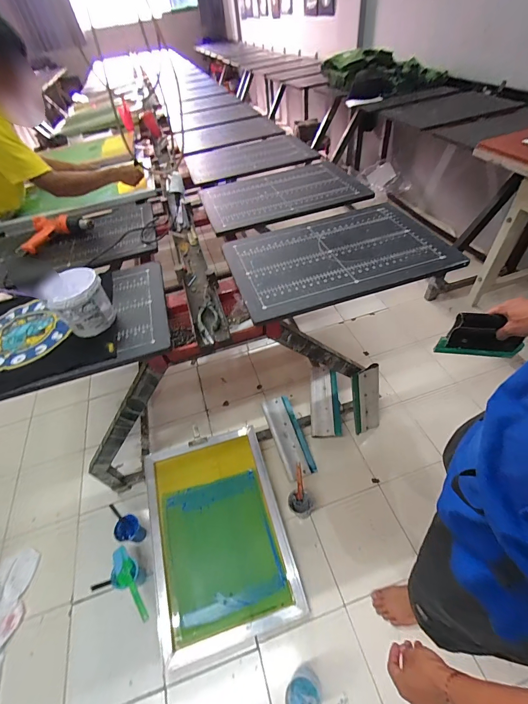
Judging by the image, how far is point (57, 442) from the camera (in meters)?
1.64

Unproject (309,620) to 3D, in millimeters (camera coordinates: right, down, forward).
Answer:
(151, 900, 1055)

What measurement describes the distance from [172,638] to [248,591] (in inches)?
10.68

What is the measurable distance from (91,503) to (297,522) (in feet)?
3.11

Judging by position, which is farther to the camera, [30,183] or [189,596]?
[30,183]

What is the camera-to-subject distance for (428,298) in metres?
1.99

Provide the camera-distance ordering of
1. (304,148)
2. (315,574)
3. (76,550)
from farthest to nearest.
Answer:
(304,148)
(76,550)
(315,574)

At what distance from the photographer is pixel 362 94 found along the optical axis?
2.19 metres

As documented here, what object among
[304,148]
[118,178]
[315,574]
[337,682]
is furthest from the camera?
[304,148]

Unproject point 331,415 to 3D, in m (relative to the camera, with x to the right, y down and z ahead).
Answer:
(0.311, 0.293, 1.451)

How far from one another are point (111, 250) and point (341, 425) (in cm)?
120.0

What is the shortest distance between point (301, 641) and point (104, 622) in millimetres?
695

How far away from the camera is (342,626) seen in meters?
1.04

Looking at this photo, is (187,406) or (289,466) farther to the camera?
(187,406)

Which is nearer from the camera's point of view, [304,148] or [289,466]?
[289,466]

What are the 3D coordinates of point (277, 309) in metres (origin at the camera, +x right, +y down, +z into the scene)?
(0.034, -0.105, 0.784)

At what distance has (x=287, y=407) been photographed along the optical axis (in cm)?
146.2

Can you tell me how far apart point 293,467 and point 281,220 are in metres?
1.00

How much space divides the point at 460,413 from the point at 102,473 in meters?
1.61

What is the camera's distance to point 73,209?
4.748 feet

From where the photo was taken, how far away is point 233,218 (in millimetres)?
1170

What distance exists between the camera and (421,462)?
136.6 centimetres

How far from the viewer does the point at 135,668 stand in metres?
1.03
